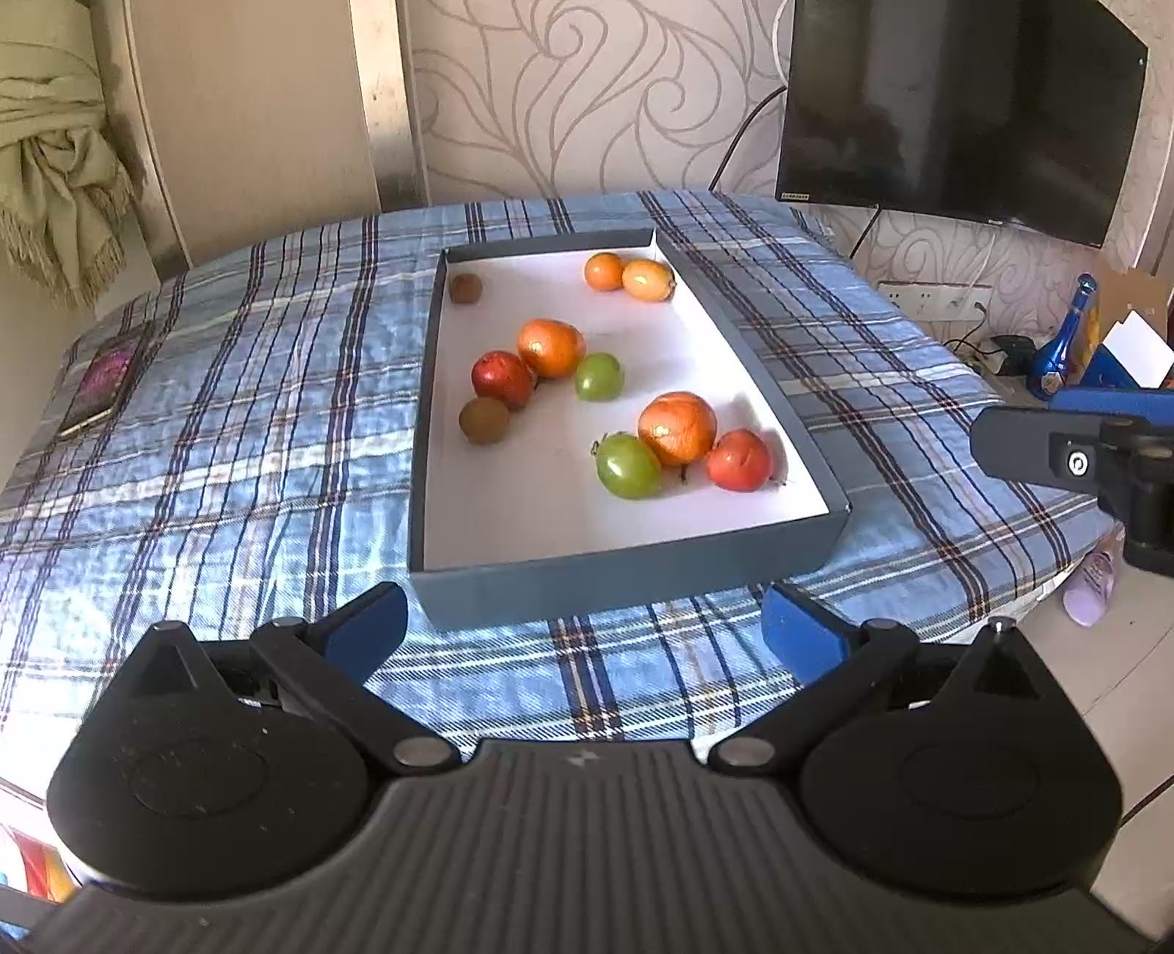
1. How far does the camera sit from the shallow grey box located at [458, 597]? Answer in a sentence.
The distance from the camera to the shallow grey box located at [458, 597] is 194 mm.
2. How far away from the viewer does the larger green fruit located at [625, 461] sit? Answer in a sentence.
The z-distance from the camera to the larger green fruit located at [625, 461] is 245 mm.
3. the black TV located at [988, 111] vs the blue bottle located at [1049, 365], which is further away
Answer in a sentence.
Ranking the black TV located at [988, 111] and the blue bottle located at [1049, 365] by depth, the farther comes out as the blue bottle.
